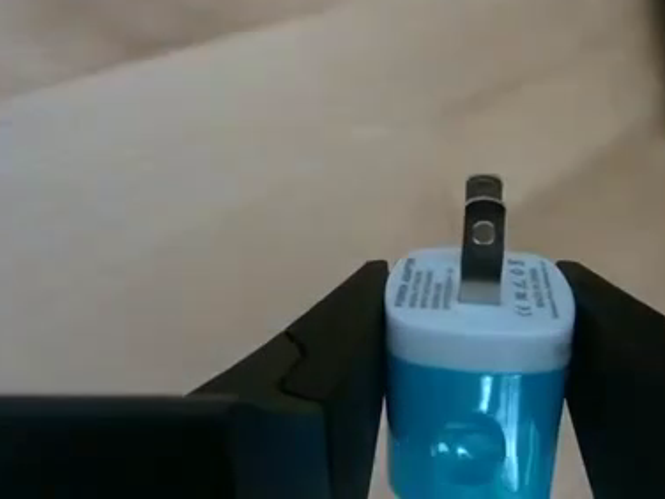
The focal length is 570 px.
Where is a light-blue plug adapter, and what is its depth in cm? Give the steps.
Position in the image: (474, 367)
Edge pixels: (386, 336), (572, 336)
Span in pixels = 572 - 386 = 186 px
Physical span ≈ 2.6 cm
Depth = focal length · physical span / span in pixels = 570 · 2.6 / 186 = 8.0 cm
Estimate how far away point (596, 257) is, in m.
0.280
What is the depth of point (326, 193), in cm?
18.6
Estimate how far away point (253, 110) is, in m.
0.170
